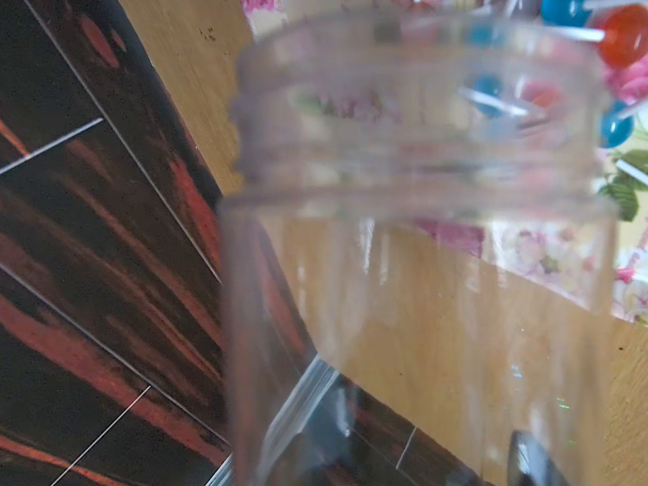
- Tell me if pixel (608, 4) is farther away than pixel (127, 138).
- No.
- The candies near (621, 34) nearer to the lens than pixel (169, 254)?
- Yes.
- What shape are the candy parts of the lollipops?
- The candy parts of the lollipops are round, like balls.
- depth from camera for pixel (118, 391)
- 0.384 meters.
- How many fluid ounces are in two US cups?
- 16 fluid ounces
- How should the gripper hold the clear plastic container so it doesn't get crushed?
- Gently, around its sides
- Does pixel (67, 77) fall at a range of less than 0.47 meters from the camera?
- Yes.
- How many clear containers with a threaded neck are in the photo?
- There is one clear container with a threaded neck.
